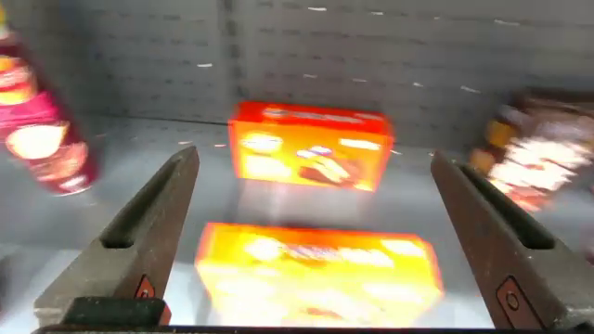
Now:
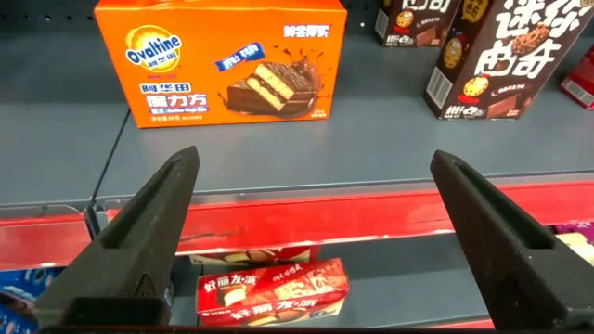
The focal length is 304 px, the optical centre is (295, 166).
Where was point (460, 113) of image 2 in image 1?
out of view
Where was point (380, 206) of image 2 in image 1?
out of view
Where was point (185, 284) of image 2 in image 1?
out of view
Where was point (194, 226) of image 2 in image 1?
out of view
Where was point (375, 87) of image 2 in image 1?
[450, 283]
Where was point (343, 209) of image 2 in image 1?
out of view
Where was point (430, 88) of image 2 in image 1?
hidden
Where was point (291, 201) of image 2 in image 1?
out of view
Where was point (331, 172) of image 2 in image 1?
out of view
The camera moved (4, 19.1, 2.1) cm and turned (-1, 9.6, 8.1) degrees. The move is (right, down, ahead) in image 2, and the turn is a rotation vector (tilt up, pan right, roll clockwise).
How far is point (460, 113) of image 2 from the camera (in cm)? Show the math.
Same point in image 1: out of view, so can't triangulate
Estimated depth: about 30.5 cm
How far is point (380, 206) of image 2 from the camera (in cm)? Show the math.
Same point in image 1: out of view, so can't triangulate
Estimated depth: about 24.4 cm
